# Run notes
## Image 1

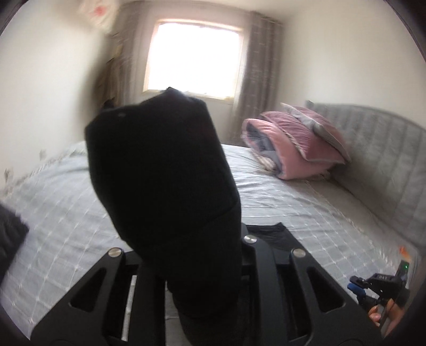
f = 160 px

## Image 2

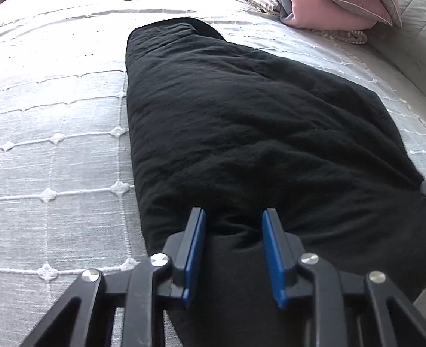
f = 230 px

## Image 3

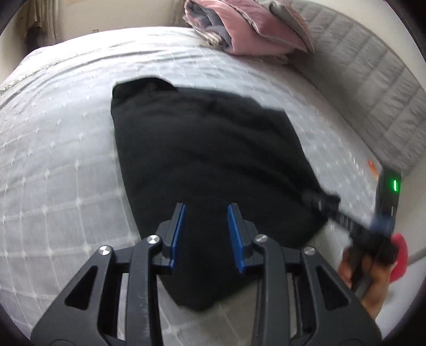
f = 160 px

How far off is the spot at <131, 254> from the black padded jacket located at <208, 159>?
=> Close to 6.2 inches.
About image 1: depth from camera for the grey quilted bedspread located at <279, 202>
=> 29.3 inches from the camera.
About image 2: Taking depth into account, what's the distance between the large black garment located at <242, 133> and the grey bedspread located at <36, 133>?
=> About 8.7 inches, straight-line.
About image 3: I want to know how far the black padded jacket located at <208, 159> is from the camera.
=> Estimated at 8.2 inches.
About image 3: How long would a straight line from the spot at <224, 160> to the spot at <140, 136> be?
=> ~4.6 inches
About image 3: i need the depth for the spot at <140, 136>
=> The depth is 8.4 inches.
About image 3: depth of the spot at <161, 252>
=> About 2.9 inches from the camera.
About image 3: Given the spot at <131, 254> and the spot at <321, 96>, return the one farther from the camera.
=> The farther one is the spot at <321, 96>.
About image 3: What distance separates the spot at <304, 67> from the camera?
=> I'd estimate 31.3 inches.
